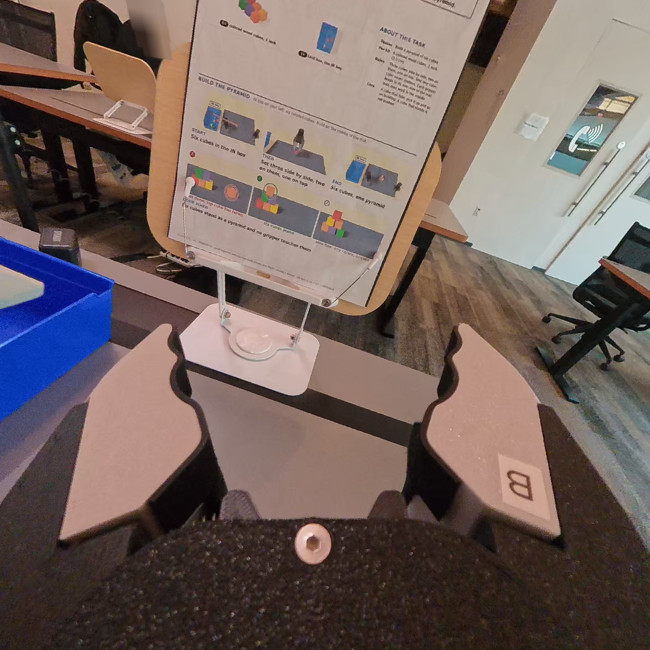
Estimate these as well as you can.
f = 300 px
From where the picture was taken, the box at (38,327) is about 0.31 m away.
Comparing the point at (540,102) with the sheet at (309,134), the object at greater depth is the point at (540,102).
The depth of the point at (433,257) is 3.61 m.
